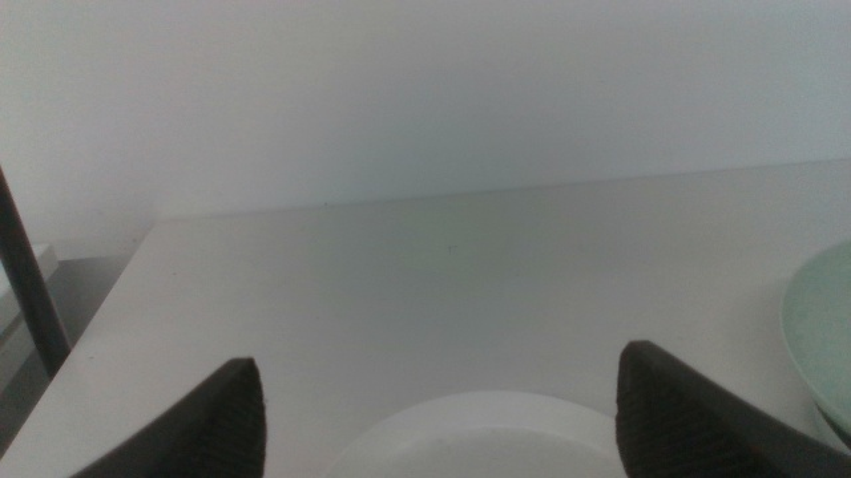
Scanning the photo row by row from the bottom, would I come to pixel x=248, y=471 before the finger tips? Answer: Yep.
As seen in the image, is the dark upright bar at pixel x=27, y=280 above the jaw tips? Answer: Yep.
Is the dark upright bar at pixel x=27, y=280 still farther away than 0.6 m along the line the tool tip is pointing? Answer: Nope.
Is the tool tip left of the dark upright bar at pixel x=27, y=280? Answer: Nope.
